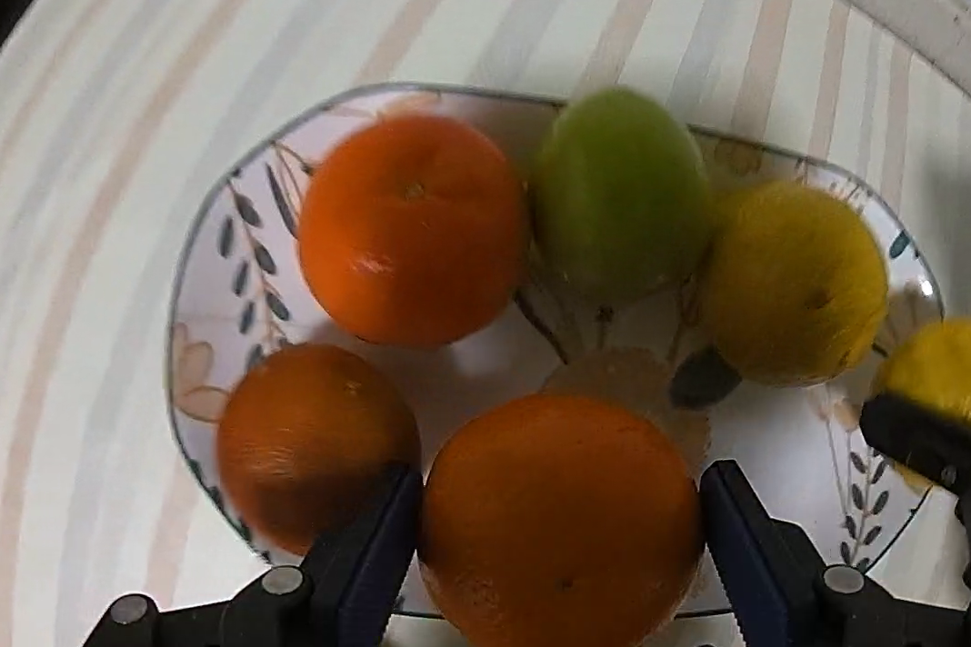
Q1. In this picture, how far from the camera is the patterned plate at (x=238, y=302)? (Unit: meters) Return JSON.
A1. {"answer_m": 0.153}

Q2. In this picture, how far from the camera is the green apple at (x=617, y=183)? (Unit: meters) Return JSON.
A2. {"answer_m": 0.136}

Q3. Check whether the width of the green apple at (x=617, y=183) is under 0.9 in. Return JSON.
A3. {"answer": false}

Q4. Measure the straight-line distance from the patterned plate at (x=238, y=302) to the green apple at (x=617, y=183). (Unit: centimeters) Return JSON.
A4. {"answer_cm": 11.9}

